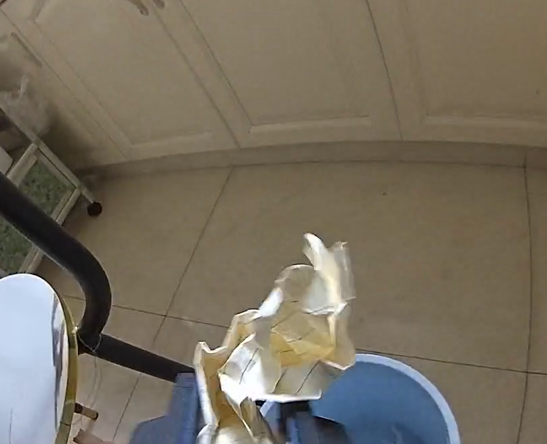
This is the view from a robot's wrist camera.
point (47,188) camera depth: 1208 millimetres.
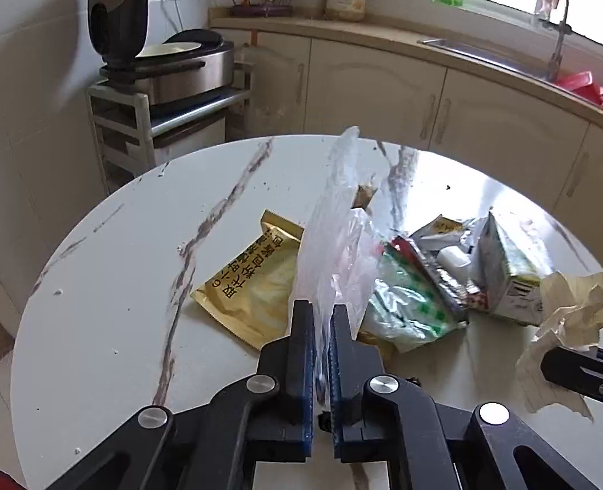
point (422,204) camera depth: 453 millimetres.
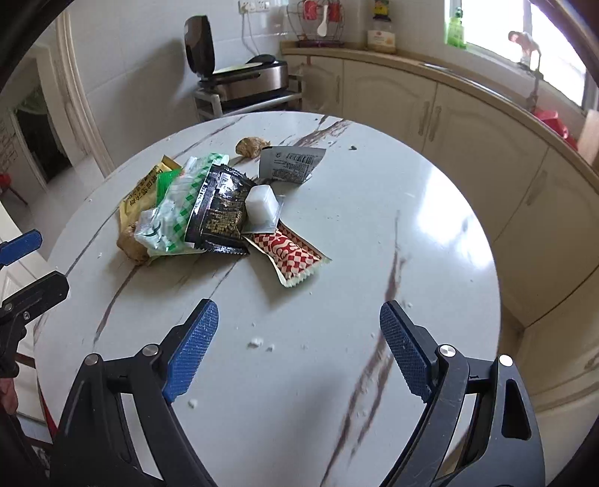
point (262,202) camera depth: 178 millimetres.
